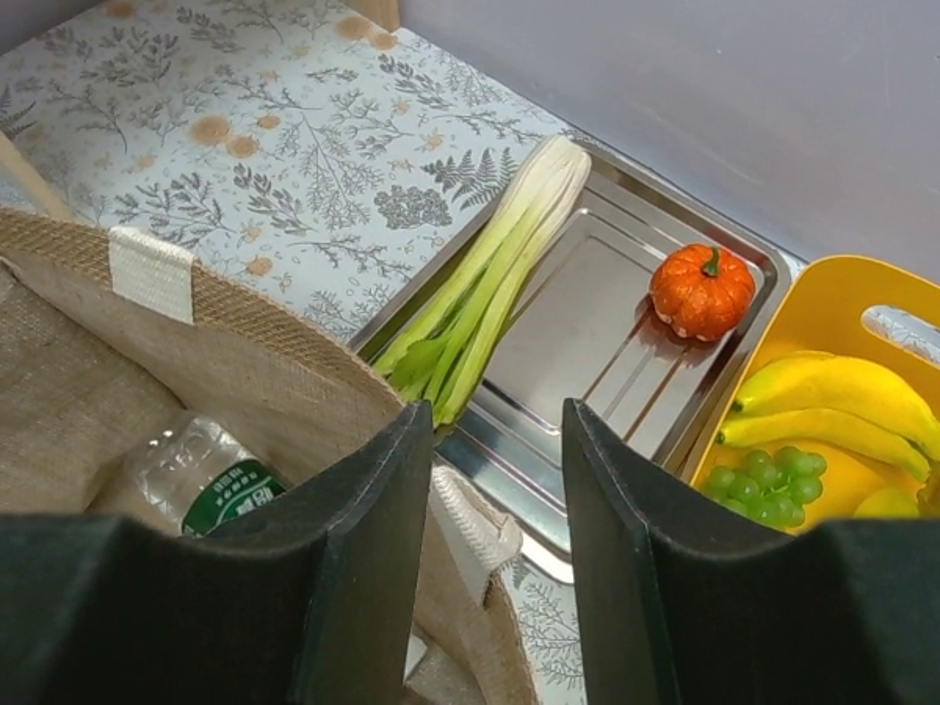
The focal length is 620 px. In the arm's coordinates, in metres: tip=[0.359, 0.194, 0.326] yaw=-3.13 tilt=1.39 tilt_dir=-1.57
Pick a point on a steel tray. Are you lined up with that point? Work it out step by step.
Steel tray: pixel (583, 337)
Going straight down, the gripper lands at: (477, 590)
Error right in the picture: about 0.083 m
Error up in the picture: about 0.197 m
Picture right, in the arm's axes = (cos(yaw), sin(yaw)) = (cos(-3.13), sin(-3.13)) = (-1.000, -0.012)
Picture up, in the arm's axes = (-sin(yaw), cos(yaw)) = (0.012, -1.000)
Move = error right * picture right + error up * picture up = 0.083 * (-1.000, -0.012) + 0.197 * (0.012, -1.000) = (-0.081, -0.198) m
New position = tip + move = (0.359, 0.194) + (-0.081, -0.198) = (0.278, -0.004) m
Length of the move = sqrt((-0.081)^2 + (-0.198)^2) = 0.214 m
Lined up (within 0.02 m)? 0.214 >= 0.02, so no
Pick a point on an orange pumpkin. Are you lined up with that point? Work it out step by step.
Orange pumpkin: pixel (705, 285)
Going straight down, the gripper lands at: (477, 590)
Error right in the picture: about 0.172 m
Error up in the picture: about 0.217 m
Picture right, in the arm's axes = (cos(yaw), sin(yaw)) = (cos(-3.13), sin(-3.13)) = (-1.000, -0.012)
Picture up, in the arm's axes = (-sin(yaw), cos(yaw)) = (0.012, -1.000)
Move = error right * picture right + error up * picture up = 0.172 * (-1.000, -0.012) + 0.217 * (0.012, -1.000) = (-0.169, -0.219) m
New position = tip + move = (0.359, 0.194) + (-0.169, -0.219) = (0.190, -0.025) m
Length of the move = sqrt((-0.169)^2 + (-0.219)^2) = 0.277 m
Lined up (within 0.02 m)? 0.277 >= 0.02, so no
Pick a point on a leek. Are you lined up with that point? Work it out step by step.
Leek: pixel (436, 359)
Going straight down, the gripper lands at: (477, 590)
Error right in the picture: about -0.036 m
Error up in the picture: about 0.160 m
Picture right, in the arm's axes = (cos(yaw), sin(yaw)) = (cos(-3.13), sin(-3.13)) = (-1.000, -0.012)
Picture up, in the arm's axes = (-sin(yaw), cos(yaw)) = (0.012, -1.000)
Move = error right * picture right + error up * picture up = -0.036 * (-1.000, -0.012) + 0.160 * (0.012, -1.000) = (0.038, -0.160) m
New position = tip + move = (0.359, 0.194) + (0.038, -0.160) = (0.397, 0.034) m
Length of the move = sqrt(0.038^2 + (-0.160)^2) = 0.164 m
Lined up (within 0.02 m)? 0.164 >= 0.02, so no
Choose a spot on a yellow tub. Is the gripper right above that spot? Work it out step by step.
Yellow tub: pixel (820, 317)
Going straight down, the gripper lands at: (477, 590)
Error right in the picture: about 0.252 m
Error up in the picture: about 0.186 m
Picture right, in the arm's axes = (cos(yaw), sin(yaw)) = (cos(-3.13), sin(-3.13)) = (-1.000, -0.012)
Picture up, in the arm's axes = (-sin(yaw), cos(yaw)) = (0.012, -1.000)
Move = error right * picture right + error up * picture up = 0.252 * (-1.000, -0.012) + 0.186 * (0.012, -1.000) = (-0.250, -0.189) m
New position = tip + move = (0.359, 0.194) + (-0.250, -0.189) = (0.109, 0.005) m
Length of the move = sqrt((-0.250)^2 + (-0.189)^2) = 0.313 m
Lined up (within 0.02 m)? 0.313 >= 0.02, so no
